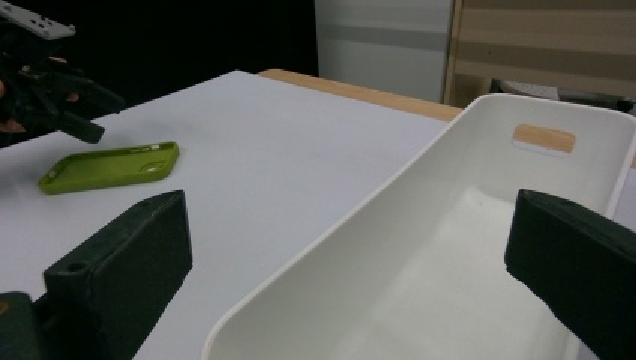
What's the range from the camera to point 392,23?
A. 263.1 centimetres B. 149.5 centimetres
B.
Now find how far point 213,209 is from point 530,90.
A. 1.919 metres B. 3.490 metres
A.
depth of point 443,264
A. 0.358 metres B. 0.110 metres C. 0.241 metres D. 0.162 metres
C.
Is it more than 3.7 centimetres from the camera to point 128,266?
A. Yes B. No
A.
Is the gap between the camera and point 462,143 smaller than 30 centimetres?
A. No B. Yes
B.
